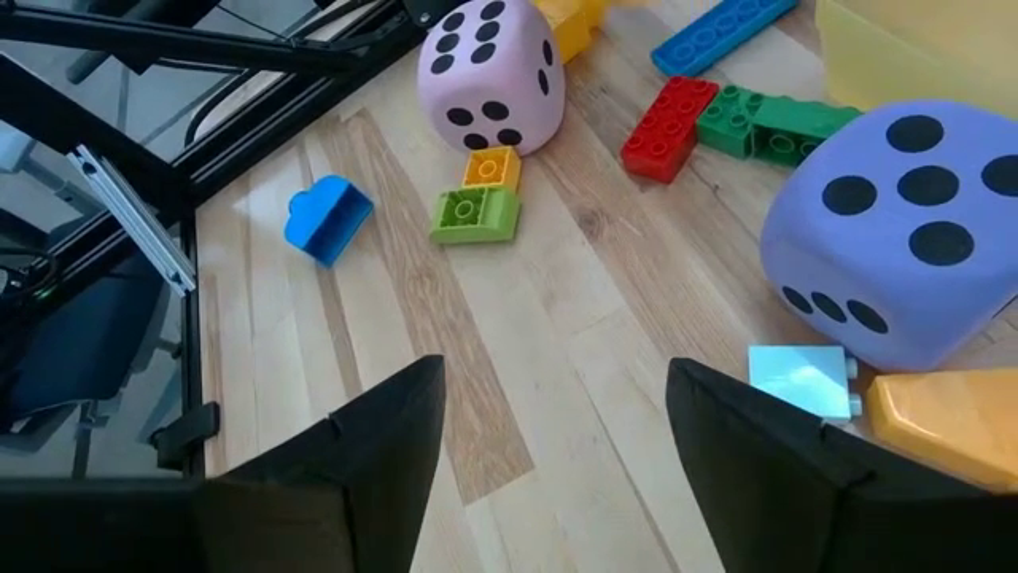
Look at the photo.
**To pick up the blue block at pixel x=326, y=215, how wide is it across?**
Approx. 59 mm.

**What distance is the pink die at pixel x=489, y=72 from the camera at?**
Approx. 308 mm.

**Which of the two, the blue block at pixel x=326, y=215 or the purple die at pixel x=907, y=239, is further from the camera?**
The blue block.

**Of the green-and-orange block at pixel x=476, y=201 and the orange-yellow block at pixel x=939, y=422, which is a longer way from the camera?**
The green-and-orange block.

